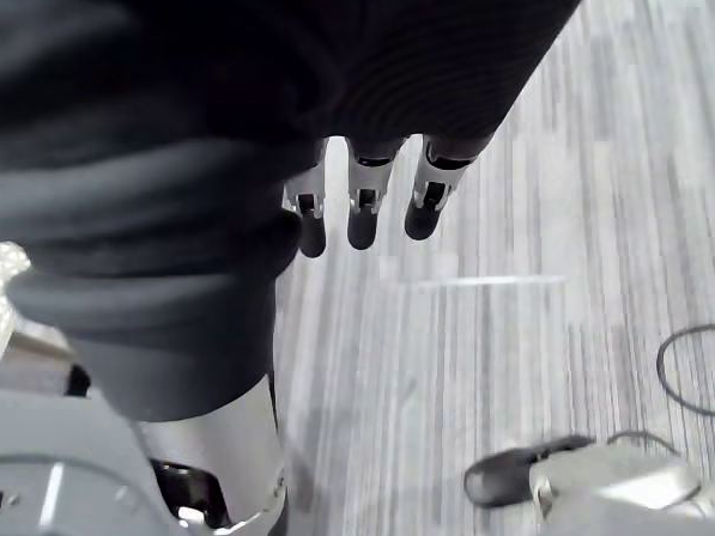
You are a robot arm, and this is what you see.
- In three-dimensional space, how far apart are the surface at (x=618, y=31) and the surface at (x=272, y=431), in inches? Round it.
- 40 in.
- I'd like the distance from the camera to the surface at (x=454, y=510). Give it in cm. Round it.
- 55 cm.
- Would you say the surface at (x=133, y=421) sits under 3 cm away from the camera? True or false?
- False.
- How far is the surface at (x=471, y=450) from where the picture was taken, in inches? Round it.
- 22 in.
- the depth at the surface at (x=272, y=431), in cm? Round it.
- 7 cm.
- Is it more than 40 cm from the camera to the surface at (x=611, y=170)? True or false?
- True.
